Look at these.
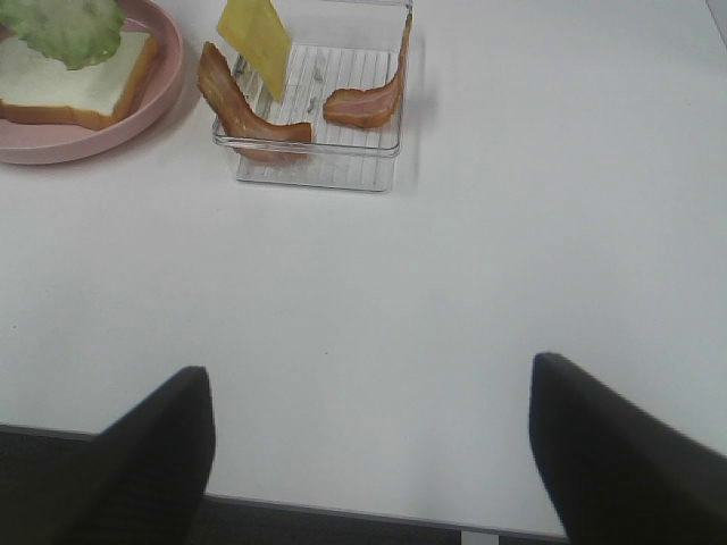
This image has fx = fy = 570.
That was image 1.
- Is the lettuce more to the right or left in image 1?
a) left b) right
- a
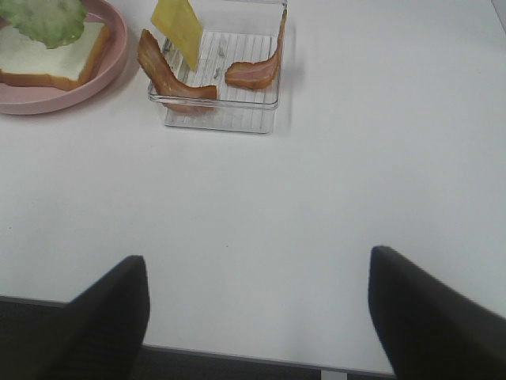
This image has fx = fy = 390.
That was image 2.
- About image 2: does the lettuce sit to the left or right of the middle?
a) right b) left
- b
